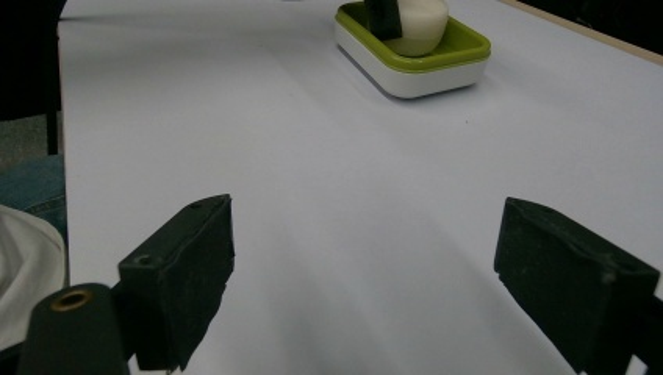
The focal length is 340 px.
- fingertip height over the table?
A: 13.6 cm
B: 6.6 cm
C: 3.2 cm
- B
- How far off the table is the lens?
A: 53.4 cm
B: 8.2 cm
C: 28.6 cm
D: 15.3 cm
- D
